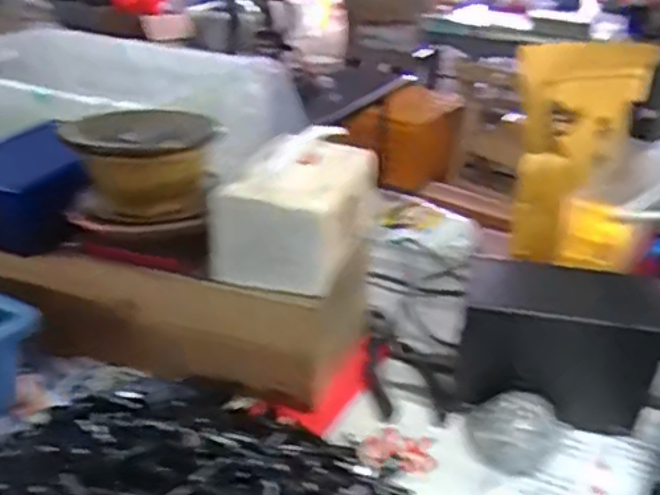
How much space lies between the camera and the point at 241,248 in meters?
0.579

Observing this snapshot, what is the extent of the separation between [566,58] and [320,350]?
0.503 metres

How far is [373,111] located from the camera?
7.286 ft

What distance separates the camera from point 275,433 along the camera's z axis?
0.546m

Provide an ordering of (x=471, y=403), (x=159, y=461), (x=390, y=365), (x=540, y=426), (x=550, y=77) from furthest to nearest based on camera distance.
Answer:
(x=550, y=77), (x=390, y=365), (x=471, y=403), (x=540, y=426), (x=159, y=461)

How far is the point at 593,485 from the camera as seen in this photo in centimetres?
52.6

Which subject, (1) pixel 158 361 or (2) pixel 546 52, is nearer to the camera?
(1) pixel 158 361

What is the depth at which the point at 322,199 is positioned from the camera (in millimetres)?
554

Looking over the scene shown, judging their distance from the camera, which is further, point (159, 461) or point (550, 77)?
point (550, 77)

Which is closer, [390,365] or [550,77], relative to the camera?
[390,365]

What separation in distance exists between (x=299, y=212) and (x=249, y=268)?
69mm

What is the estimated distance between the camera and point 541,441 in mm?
527

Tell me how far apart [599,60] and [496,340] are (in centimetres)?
48.4

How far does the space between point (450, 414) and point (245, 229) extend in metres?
0.218

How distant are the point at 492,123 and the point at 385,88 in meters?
0.599

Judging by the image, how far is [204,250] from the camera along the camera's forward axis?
0.600m

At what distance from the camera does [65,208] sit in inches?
23.81

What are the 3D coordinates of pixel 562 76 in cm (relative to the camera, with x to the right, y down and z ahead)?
(27.3, -20.1, 86.8)

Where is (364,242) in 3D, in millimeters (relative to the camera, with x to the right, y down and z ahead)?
(30, -4, 647)

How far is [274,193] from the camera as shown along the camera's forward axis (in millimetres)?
550

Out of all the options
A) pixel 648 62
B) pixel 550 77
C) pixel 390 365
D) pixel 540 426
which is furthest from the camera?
pixel 648 62

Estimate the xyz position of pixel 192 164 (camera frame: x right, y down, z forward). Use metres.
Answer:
(-0.106, -0.064, 0.597)

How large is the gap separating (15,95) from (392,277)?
2.393 ft
